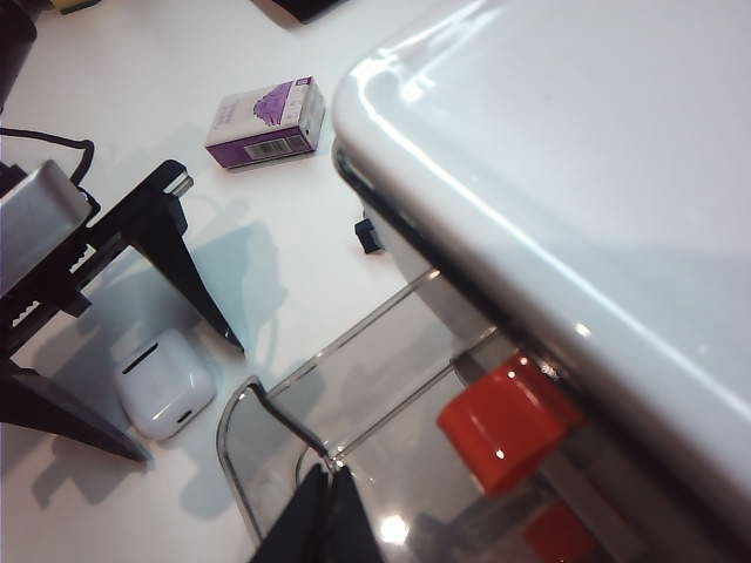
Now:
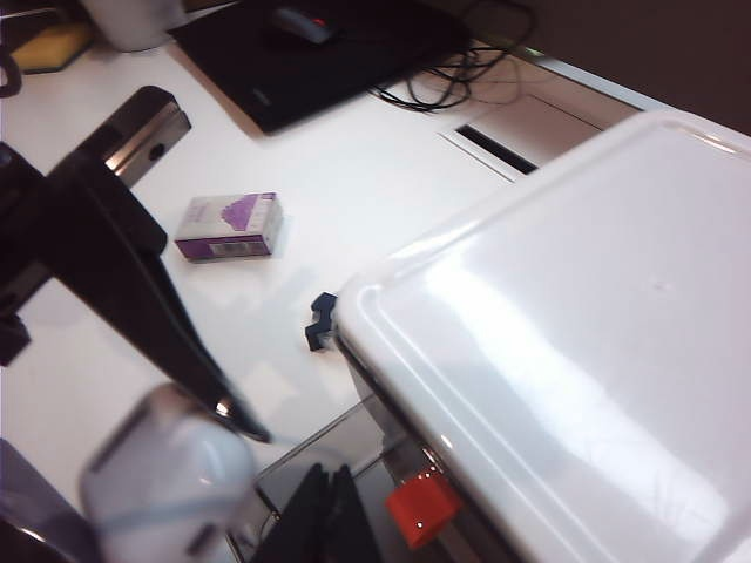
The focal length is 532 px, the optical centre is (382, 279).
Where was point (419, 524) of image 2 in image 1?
[500, 454]
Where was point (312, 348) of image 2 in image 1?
[367, 250]
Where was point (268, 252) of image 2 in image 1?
[310, 149]
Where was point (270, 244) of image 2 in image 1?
[312, 139]
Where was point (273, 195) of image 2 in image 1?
[310, 80]
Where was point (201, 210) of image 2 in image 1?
[231, 109]
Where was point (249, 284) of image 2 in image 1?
[293, 187]
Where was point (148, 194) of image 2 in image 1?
[183, 110]
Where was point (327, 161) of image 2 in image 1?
[374, 35]
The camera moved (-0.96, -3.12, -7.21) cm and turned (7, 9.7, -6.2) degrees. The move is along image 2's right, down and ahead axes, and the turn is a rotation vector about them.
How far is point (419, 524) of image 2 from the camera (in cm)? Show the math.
Same point in image 1: (500, 454)
Lens distortion: small
Corrected for the turn = (500, 454) rotated by (-7, -9.7, 6.2) degrees = (388, 532)
Shift in x = 388 - 419 = -31 px
Pixels from centre = 388 - 382 = 6 px
Depth = (focal length * move right - pixels from centre * move ahead) / shift = (532 * (-0.96) - 6 * (-7.21)) / (-31) = (-510.72 - (-43.26)) / (-31) = -467.46 / (-31) = 15.1 cm
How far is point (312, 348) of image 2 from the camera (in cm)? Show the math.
Same point in image 1: (367, 250)
Lens distortion: small
Corrected for the turn = (367, 250) rotated by (-7, -9.7, 6.2) degrees = (275, 309)
Shift in y = 309 - 348 = -39 px
Pixels from centre = 309 - 279 = 30 px
Depth = (focal length * move down - pixels from centre * move ahead) / shift = (532 * (-3.12) - 30 * (-7.21)) / (-39) = (-1659.84 - (-216.3)) / (-39) = -1443.54 / (-39) = 37.0 cm
